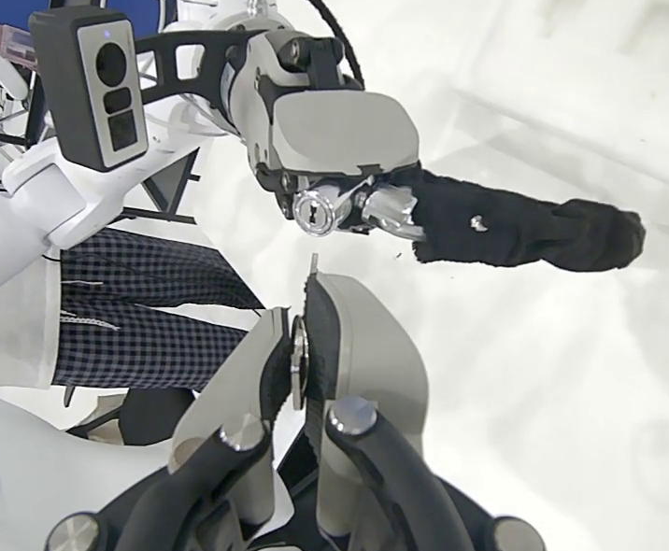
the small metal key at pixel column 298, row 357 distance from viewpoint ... 11 cm.
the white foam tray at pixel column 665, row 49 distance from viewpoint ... 37 cm.
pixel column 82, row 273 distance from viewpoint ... 93 cm.
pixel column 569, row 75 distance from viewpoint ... 41 cm.
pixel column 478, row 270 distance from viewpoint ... 50 cm.
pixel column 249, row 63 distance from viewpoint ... 24 cm.
